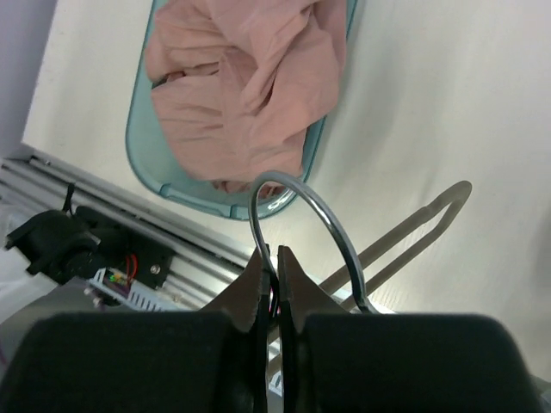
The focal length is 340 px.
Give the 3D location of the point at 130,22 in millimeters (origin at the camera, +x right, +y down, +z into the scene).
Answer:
(-238, -301, 535)

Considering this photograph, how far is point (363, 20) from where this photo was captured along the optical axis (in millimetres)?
420

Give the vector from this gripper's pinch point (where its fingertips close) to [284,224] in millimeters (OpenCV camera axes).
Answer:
(9, 1, 306)

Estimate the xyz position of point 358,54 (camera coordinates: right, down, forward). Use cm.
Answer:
(10.0, -19.6, 42.2)

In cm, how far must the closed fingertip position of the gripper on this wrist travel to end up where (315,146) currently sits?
25.3

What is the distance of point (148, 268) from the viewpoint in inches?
20.34

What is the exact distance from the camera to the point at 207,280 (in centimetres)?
49.4

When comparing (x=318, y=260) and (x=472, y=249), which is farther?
(x=318, y=260)

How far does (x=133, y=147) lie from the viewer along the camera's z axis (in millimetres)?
433

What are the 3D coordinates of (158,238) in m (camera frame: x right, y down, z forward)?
(-0.185, 0.044, 0.518)

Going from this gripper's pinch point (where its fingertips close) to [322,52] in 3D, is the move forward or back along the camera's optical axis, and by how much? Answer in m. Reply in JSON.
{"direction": "forward", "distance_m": 0.140}

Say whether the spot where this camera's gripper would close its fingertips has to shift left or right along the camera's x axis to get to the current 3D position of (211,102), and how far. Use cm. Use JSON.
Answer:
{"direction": "left", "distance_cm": 6.8}

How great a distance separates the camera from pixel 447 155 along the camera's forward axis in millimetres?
391

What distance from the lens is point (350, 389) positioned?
0.030 metres

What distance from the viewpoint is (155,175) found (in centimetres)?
43.0

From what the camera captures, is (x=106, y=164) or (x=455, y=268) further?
(x=106, y=164)

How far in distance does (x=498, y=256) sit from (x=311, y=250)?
21.5cm

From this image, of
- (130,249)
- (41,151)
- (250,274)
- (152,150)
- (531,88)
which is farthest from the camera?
(41,151)

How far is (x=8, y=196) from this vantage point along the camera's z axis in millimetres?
629

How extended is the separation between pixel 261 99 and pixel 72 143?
0.447 m

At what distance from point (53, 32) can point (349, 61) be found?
0.532m

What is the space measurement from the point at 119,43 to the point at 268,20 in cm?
38.7

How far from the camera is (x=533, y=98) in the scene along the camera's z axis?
1.192 feet

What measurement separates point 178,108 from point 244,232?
186 mm

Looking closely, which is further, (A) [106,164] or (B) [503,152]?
(A) [106,164]

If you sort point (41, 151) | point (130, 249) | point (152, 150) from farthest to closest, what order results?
point (41, 151), point (130, 249), point (152, 150)

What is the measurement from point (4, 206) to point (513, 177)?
32.31 inches
